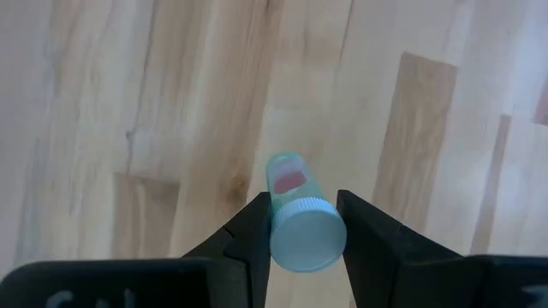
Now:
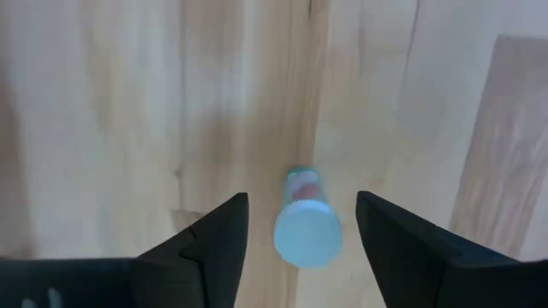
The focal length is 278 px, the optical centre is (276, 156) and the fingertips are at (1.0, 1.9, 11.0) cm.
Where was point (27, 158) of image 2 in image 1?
out of view
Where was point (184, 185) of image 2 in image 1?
[133, 147]
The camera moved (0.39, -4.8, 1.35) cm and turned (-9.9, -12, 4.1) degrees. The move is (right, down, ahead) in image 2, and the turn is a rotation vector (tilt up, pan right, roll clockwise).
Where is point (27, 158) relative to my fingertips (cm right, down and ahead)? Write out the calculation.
Same point in image 1: out of view, so can't triangulate
Depth: about 16.7 cm
Right of the camera: about -15.2 cm
Down from the camera: about 0.1 cm
From the fingertips = (right, down, depth) - fingertips = (-15.2, 0.1, 16.7) - (1.0, 1.9, 11.0) = (-16.2, -1.8, 5.7) cm
Between the fingers? no
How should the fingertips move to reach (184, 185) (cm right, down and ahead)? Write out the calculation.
Same point in image 1: (133, 147)
Lens distortion: small
Corrected for the turn = (133, 147) rotated by (9.9, 12, -4.1) degrees = (197, 108)
Parallax in y = 108 - 185 = -77 px
Pixels from centre = 108 - 156 = -48 px
Depth = (focal length * move down - pixels from centre * move ahead) / parallax = (278 * (-4.8) - (-48) * 1.35) / (-77) = (-1334.4 - (-64.8)) / (-77) = -1269.6 / (-77) = 16.5 cm
Right of the camera = (x - centre x) * depth / focal length = (184 - 276) * 16.5 / 278 = -5.5 cm
Down from the camera = (y - centre y) * depth / focal length = (185 - 156) * 16.5 / 278 = 1.7 cm
From the fingertips = (right, down, depth) - fingertips = (-5.5, 1.7, 16.5) - (1.0, 1.9, 11.0) = (-6.5, -0.2, 5.5) cm
Between the fingers? no
